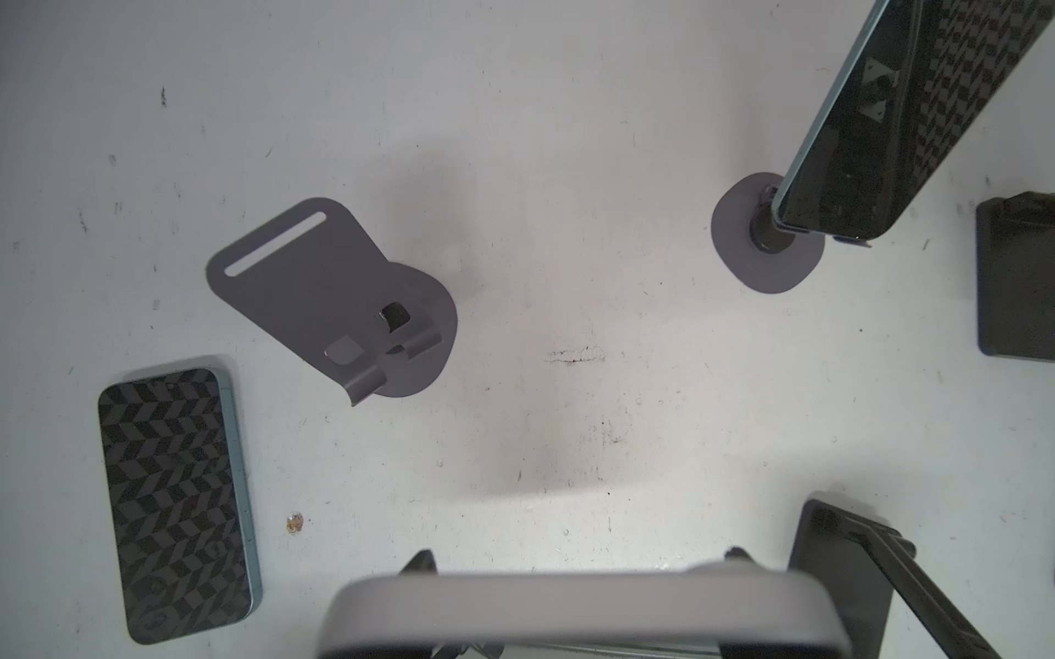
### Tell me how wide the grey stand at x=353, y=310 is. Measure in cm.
5.9

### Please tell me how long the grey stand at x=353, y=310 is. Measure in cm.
13.0

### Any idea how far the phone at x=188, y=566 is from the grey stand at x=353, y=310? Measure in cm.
19.5

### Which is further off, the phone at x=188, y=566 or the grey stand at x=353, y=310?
phone

